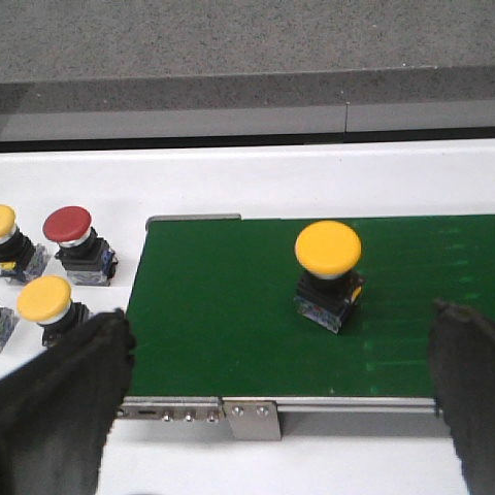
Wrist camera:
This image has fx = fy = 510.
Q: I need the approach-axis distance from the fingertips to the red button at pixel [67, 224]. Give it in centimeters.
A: Roughly 29.0 centimeters
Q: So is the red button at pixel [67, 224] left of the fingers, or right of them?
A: Left
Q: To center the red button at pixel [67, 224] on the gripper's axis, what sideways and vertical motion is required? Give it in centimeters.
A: 16.5 centimeters left, then 7.0 centimeters down
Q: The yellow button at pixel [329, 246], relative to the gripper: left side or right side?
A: Right
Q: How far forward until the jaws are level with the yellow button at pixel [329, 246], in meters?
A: Roughly 0.187 meters
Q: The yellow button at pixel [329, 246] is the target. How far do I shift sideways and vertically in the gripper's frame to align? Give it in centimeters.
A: 3.4 centimeters right, then 4.8 centimeters down
